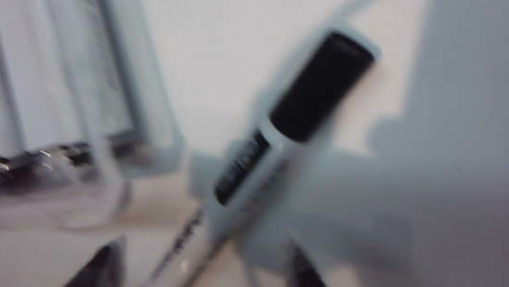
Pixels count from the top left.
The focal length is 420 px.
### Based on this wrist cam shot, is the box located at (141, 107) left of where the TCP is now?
Yes.

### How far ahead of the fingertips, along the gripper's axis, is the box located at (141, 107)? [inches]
About 2.9 in.

